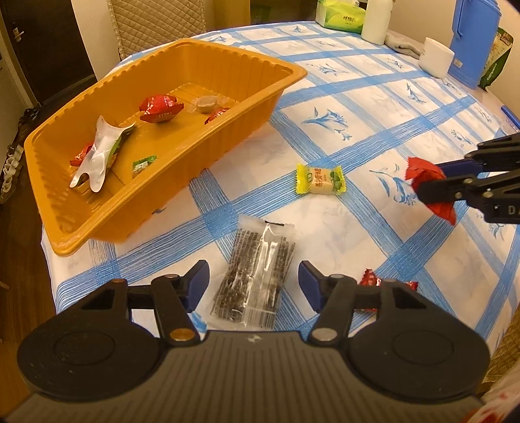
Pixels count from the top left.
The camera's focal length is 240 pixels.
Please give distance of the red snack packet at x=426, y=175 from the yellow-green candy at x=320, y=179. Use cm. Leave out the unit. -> 9
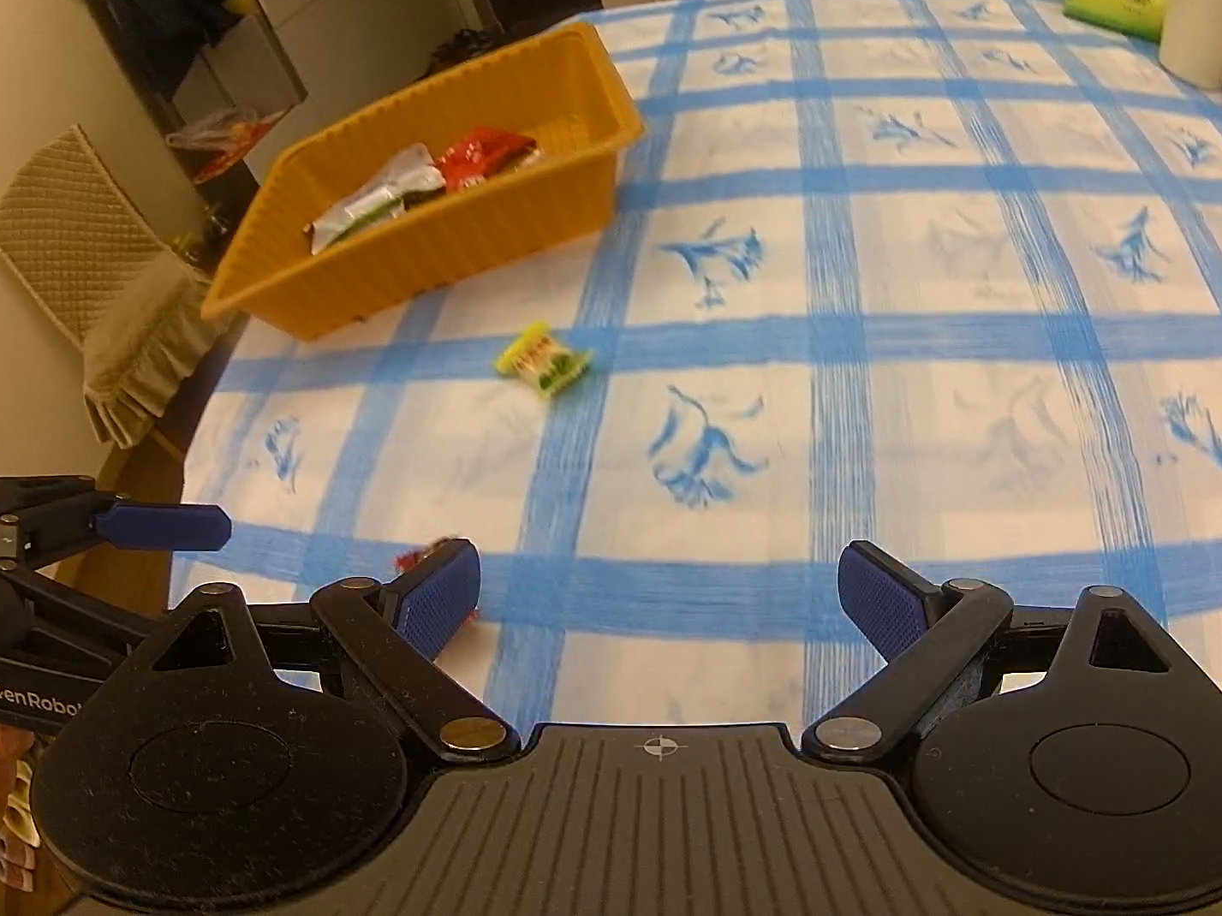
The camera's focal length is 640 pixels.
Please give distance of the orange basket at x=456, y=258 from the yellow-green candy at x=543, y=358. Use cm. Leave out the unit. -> 10
